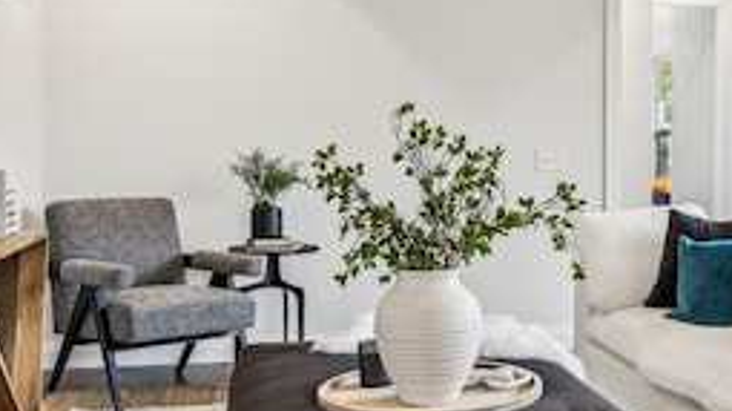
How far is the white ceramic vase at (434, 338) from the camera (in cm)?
264.5
